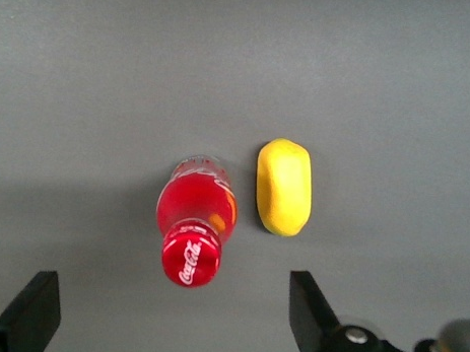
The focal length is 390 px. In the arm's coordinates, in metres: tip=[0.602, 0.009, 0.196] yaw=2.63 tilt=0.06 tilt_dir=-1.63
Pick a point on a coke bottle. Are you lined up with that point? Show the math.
Coke bottle: at (196, 224)
Spot straight below the gripper: (174, 257)
Offset right in the image ≈ 0.009 m
Offset up in the image ≈ 0.012 m
Image right, in the arm's axes = (cos(yaw), sin(yaw)) = (cos(2.63), sin(2.63)) = (-0.872, 0.490)
Image up, in the arm's axes = (-sin(yaw), cos(yaw)) = (-0.490, -0.872)
Move = offset right × image right + offset up × image up = 0.009 × (-0.872, 0.490) + 0.012 × (-0.490, -0.872) = (-0.014, -0.006) m
Target = tip + move = (0.602, 0.009) + (-0.014, -0.006) = (0.588, 0.003) m
Distance to move = √((-0.014)² + (-0.006)²) = 0.015 m
Lined up (within 0.02 m)? 0.015 < 0.02, so yes
